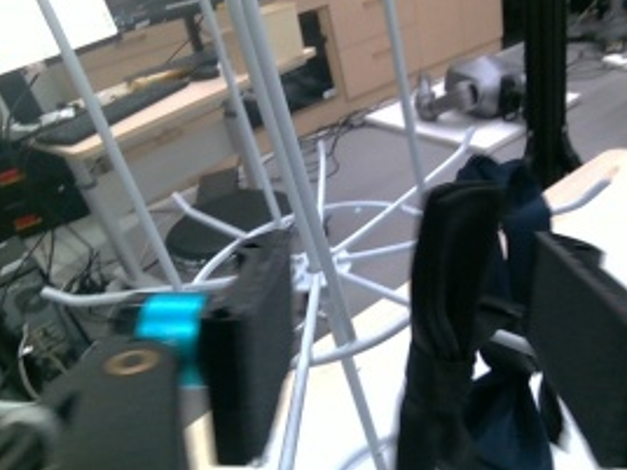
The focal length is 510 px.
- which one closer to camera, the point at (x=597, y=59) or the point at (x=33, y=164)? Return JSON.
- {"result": "point at (x=33, y=164)"}
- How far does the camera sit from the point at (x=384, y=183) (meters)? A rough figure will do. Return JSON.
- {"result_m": 2.1}
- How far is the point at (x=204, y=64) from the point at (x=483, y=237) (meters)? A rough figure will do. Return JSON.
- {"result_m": 1.6}
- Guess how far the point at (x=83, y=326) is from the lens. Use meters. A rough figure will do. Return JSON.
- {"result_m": 1.7}
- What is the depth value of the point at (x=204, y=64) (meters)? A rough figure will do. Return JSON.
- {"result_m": 1.6}
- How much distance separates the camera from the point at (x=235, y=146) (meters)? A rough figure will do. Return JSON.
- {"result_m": 2.0}
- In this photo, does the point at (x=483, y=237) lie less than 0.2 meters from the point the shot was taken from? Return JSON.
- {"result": true}
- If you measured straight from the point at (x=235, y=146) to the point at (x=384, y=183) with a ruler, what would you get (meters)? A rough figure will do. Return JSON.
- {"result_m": 0.6}
